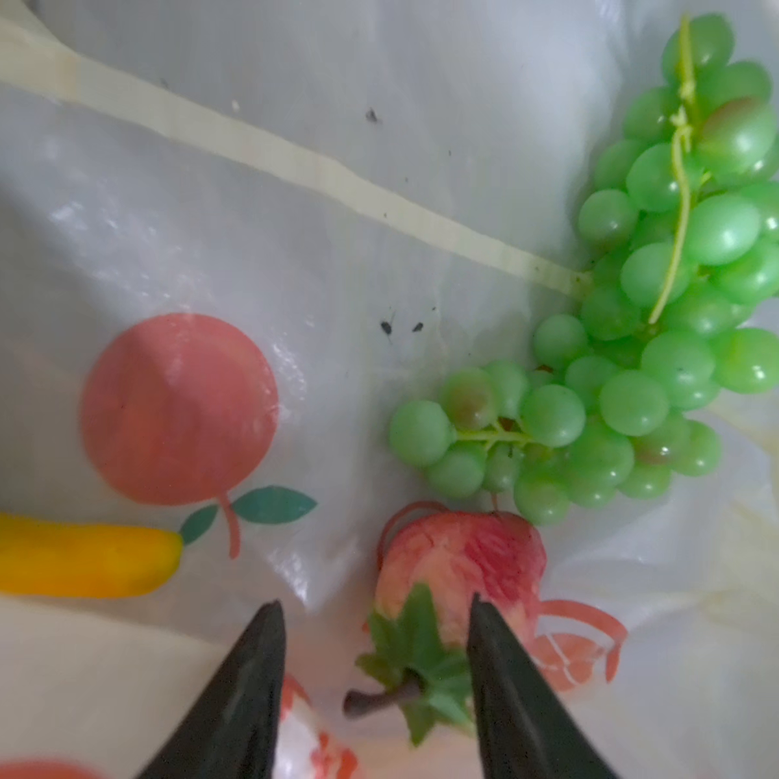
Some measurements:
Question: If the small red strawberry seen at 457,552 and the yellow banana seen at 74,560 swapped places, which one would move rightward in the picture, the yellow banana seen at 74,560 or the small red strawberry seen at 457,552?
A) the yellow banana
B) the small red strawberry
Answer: A

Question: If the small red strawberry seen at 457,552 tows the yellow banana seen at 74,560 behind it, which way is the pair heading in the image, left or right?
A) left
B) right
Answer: B

